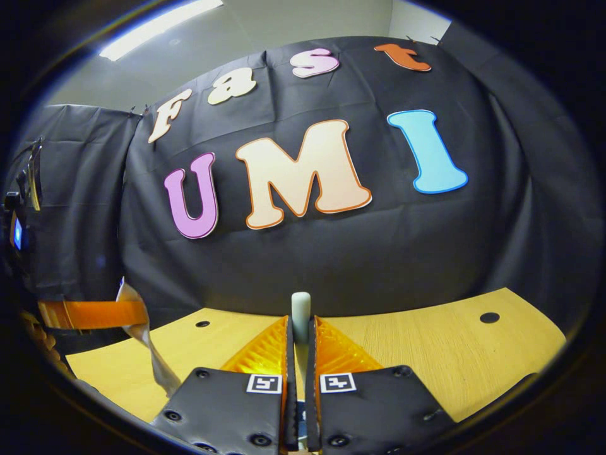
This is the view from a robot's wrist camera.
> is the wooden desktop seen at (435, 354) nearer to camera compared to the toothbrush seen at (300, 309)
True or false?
False
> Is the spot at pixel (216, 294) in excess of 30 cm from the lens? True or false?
True
